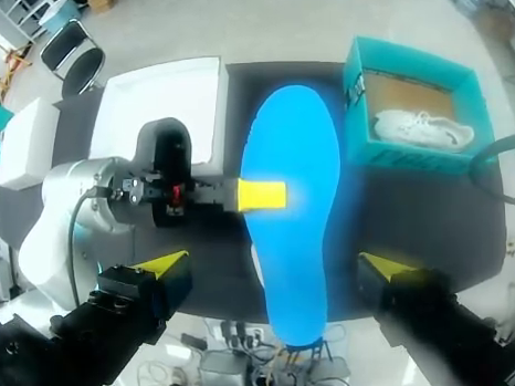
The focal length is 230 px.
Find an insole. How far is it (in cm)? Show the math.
Location: (292, 141)
Endpoints: (244, 215), (328, 215)
Size in pixels = 328 - 244 = 84 px
True size: about 7.3 cm
Depth = focal length * true size / size in pixels = 230 * 7.3 / 84 = 20.0 cm
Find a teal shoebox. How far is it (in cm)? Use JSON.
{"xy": [388, 75], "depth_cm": 60.2}
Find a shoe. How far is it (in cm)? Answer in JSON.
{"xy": [396, 125], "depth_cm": 51.0}
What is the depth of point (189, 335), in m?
1.128
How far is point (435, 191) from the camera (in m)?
0.545
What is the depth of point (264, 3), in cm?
166.9
